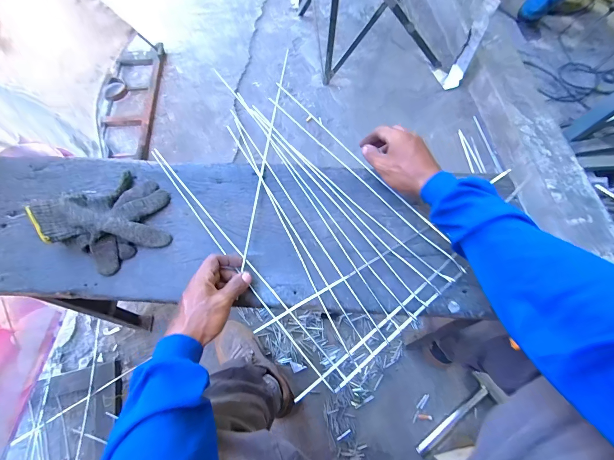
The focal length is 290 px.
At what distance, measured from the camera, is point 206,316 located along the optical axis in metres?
0.339

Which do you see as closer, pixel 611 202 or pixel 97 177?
pixel 97 177

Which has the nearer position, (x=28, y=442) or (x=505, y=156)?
(x=28, y=442)

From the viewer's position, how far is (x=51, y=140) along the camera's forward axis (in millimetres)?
774

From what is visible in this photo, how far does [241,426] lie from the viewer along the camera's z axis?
14.79 inches

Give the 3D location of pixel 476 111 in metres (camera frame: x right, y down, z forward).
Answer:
(0.623, -0.438, 1.050)

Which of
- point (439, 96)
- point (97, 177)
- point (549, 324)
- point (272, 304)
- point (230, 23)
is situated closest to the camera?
point (549, 324)

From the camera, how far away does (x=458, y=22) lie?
108.0cm

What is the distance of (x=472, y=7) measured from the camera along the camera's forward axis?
107.1 centimetres

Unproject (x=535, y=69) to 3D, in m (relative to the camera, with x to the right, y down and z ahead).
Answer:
(1.178, -0.829, 1.469)

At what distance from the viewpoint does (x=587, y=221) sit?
0.792m

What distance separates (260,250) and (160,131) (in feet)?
2.727

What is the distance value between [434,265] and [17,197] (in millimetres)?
713

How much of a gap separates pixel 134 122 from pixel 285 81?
57.5 cm

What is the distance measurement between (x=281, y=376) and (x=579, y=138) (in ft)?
4.621

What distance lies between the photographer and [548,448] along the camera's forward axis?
33.2 centimetres

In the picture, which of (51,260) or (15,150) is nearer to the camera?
(51,260)

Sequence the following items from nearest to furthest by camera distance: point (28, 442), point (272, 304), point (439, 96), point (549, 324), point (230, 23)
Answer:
point (549, 324) → point (272, 304) → point (28, 442) → point (439, 96) → point (230, 23)

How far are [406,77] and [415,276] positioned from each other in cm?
98.7

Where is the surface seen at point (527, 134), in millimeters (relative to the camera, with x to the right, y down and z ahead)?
(697, -302, 902)

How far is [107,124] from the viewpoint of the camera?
1.019 metres

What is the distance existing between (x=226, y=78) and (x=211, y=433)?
116.3 centimetres

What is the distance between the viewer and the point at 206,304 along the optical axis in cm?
34.8
